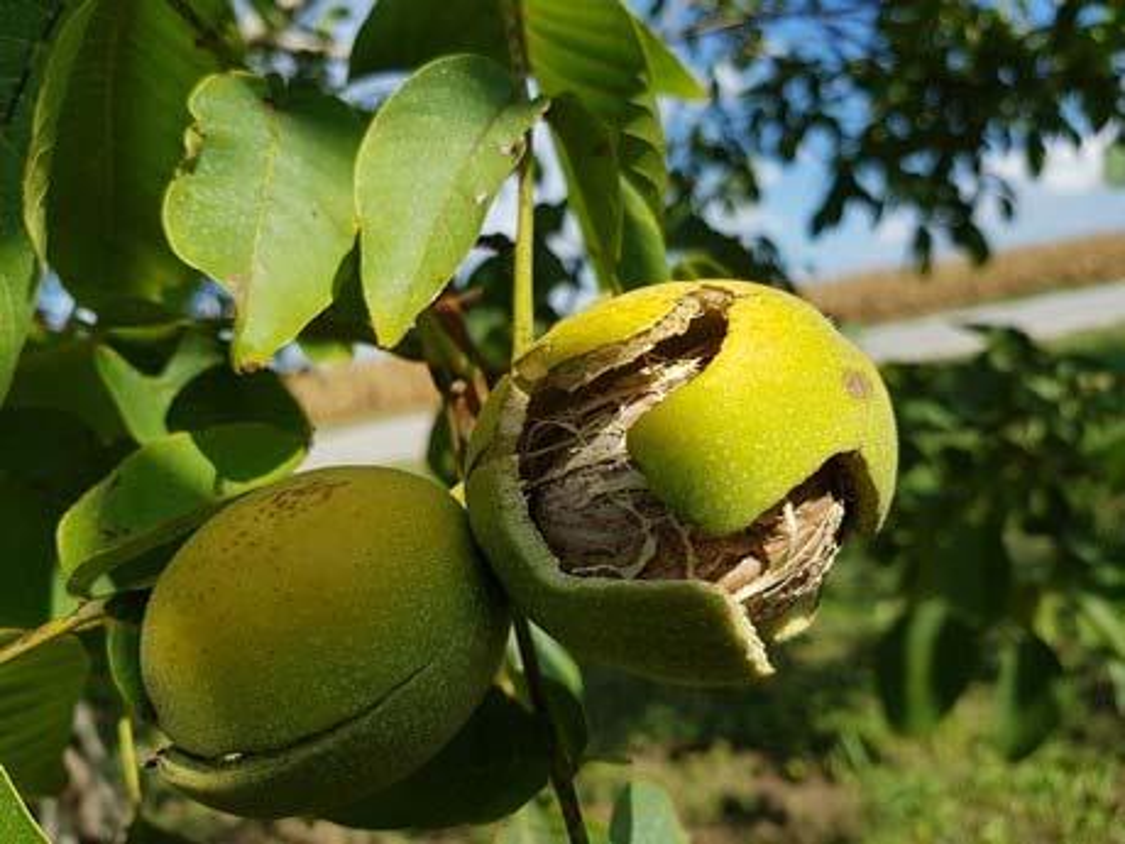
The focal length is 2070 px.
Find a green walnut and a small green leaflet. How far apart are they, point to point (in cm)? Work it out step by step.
Green walnut: at (683, 478), depth ≈ 23.5 cm
Small green leaflet: at (265, 204), depth ≈ 26.8 cm
Difference across the image ≈ 6.3 cm
Depth difference = 26.8 - 23.5 = 3.3 cm
Straight-line distance = √(difference across the image² + depth difference²) = √(6.3² + 3.3²) = 7.1 cm
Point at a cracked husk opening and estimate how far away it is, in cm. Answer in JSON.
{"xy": [622, 500], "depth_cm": 24.7}
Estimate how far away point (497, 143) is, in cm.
27.3
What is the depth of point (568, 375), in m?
0.255
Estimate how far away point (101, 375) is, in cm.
33.9
